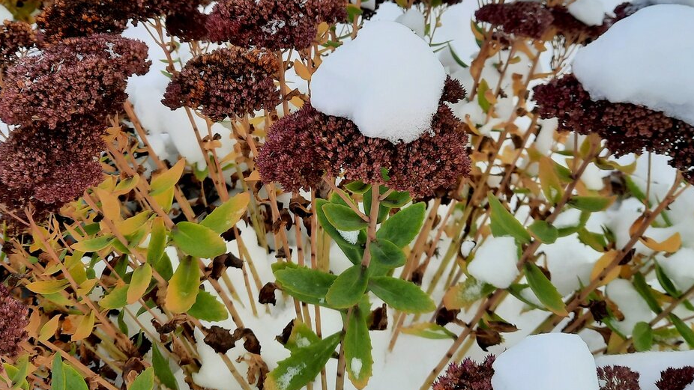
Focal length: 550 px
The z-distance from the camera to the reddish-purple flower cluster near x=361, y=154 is 29 centimeters.
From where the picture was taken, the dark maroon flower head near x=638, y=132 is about 35 centimeters away.
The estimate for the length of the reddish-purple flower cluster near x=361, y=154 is 12 centimeters.
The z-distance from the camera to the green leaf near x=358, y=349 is 35 centimeters.
